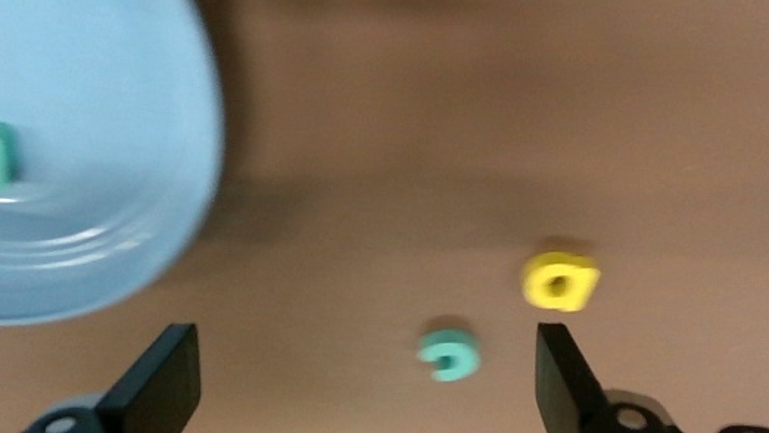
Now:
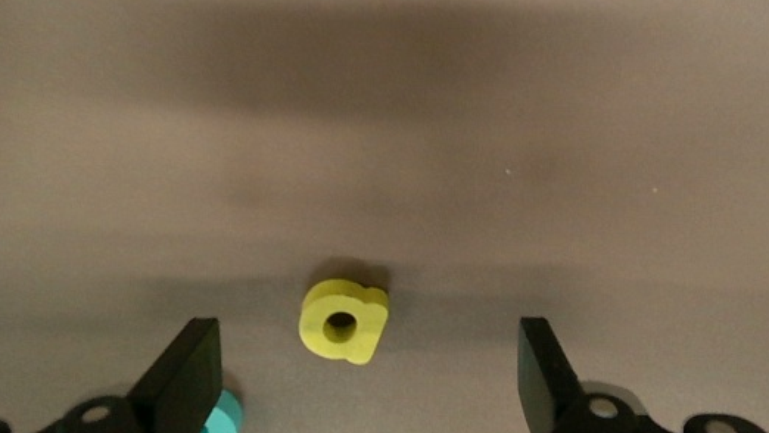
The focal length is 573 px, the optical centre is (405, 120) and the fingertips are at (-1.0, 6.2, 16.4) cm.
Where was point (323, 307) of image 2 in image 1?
[544, 273]
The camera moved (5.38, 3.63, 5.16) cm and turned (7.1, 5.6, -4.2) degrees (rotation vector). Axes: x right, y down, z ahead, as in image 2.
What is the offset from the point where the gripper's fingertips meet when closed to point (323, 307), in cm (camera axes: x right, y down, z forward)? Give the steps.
Match in image 1: (544, 273)
Lens distortion: small
With the camera's turn undone = (544, 273) rotated by (-7.1, -5.6, 4.2) degrees = (476, 357)
Parallax in x = 476 - 323 = 153 px
Pixels from centre = 476 - 405 = 71 px
Depth = (focal length · move right - pixels from centre · move ahead) / parallax = (573 · 5.38 - 71 · 5.16) / 153 = (3082.74 - 366.36) / 153 = 2716.38 / 153 = 17.8 cm
Right of the camera = (x - centre x) · depth / focal length = (323 - 405) · 17.8 / 573 = -2.5 cm
Down from the camera = (y - centre y) · depth / focal length = (307 - 120) · 17.8 / 573 = 5.8 cm
From the fingertips = (right, down, depth) - fingertips = (-2.5, 5.8, 17.8) - (-1.0, 6.2, 16.4) = (-1.5, -0.4, 1.4) cm
If I closed now, would that point be between the fingertips? maybe
